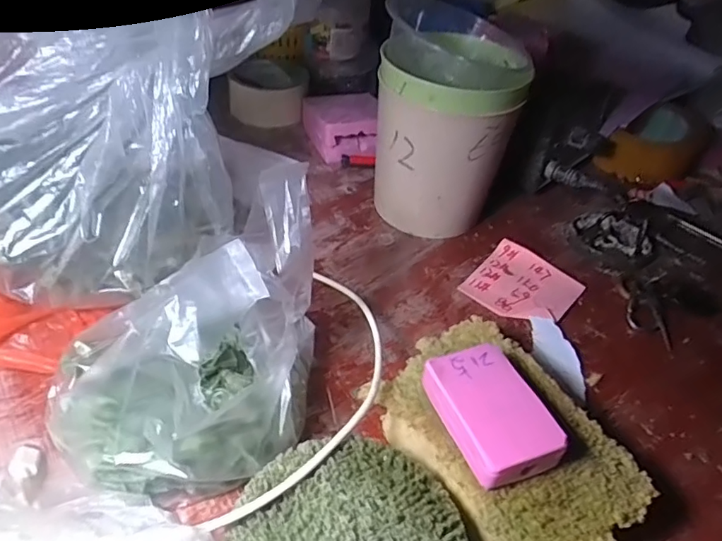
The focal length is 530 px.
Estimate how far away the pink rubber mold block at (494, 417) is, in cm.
26.3
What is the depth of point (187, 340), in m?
0.21
